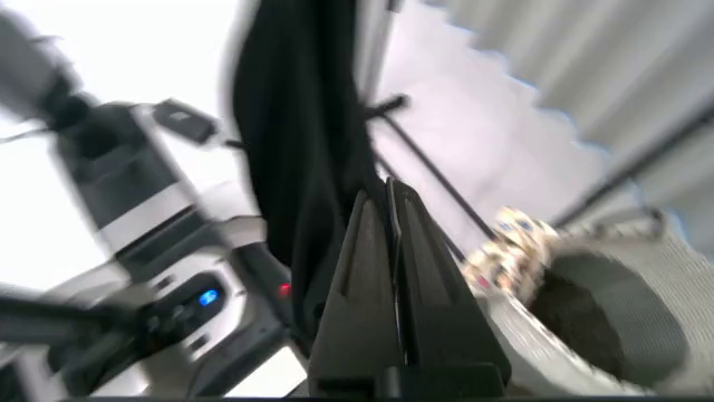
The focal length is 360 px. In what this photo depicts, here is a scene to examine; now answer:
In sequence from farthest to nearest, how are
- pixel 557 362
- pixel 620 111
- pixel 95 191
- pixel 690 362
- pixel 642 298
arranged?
1. pixel 620 111
2. pixel 642 298
3. pixel 690 362
4. pixel 557 362
5. pixel 95 191

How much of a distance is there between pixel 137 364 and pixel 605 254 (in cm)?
95.1

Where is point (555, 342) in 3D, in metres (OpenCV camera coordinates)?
(0.337, 0.235, 0.604)

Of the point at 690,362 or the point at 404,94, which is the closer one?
the point at 690,362

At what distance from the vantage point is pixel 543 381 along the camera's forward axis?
0.729 metres

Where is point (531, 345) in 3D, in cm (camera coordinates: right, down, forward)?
(32.9, 26.6, 66.8)

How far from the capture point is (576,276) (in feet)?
3.136

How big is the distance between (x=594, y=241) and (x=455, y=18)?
1.335 m

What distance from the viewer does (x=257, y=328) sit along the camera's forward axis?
0.520 m

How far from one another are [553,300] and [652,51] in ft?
2.844

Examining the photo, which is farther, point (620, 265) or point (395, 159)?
point (395, 159)

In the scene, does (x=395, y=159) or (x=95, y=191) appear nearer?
(x=95, y=191)

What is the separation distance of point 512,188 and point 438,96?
19.00 inches

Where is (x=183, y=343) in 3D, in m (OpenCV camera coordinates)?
(-0.236, 0.194, 0.496)

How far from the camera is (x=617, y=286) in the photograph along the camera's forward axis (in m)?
0.899

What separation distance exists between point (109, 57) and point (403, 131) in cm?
112.8

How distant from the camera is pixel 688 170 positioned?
46.75 inches

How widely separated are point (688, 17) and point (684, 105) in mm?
257

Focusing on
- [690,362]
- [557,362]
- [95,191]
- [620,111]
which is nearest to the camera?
[95,191]

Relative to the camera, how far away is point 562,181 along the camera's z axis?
1363mm

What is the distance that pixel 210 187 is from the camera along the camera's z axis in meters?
1.148

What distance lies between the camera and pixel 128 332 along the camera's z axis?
0.435 meters

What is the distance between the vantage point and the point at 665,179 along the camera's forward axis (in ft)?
4.142
